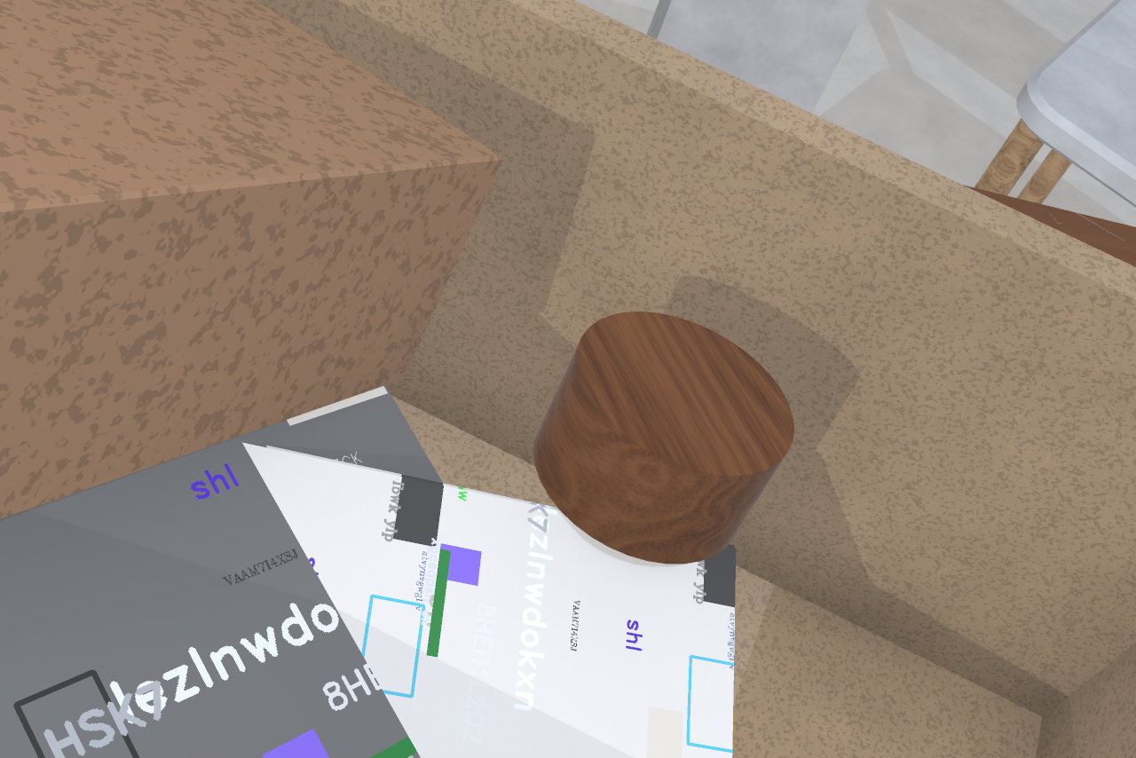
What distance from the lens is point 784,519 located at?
434mm

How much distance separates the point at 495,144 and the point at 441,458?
0.125 metres

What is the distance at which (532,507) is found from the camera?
0.310 meters

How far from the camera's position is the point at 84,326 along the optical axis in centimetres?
21.1

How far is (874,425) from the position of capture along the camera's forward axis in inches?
15.39

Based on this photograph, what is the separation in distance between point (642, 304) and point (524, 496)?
0.306 feet

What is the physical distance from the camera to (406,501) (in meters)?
0.300

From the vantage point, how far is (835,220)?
34.7cm

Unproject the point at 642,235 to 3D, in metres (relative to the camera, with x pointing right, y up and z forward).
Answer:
(0.020, 0.039, 0.374)

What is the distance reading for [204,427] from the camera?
25.9 centimetres

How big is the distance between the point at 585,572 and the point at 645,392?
0.138ft

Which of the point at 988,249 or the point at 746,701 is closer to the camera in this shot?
the point at 988,249

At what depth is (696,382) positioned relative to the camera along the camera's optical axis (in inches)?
12.41

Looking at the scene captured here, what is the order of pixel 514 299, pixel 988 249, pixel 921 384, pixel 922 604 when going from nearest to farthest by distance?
pixel 988 249, pixel 921 384, pixel 514 299, pixel 922 604

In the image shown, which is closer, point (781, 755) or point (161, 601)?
point (161, 601)

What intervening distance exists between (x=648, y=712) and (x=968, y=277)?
0.136 meters

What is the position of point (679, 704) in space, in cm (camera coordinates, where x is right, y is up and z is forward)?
(2.4, -7.1, 30.1)
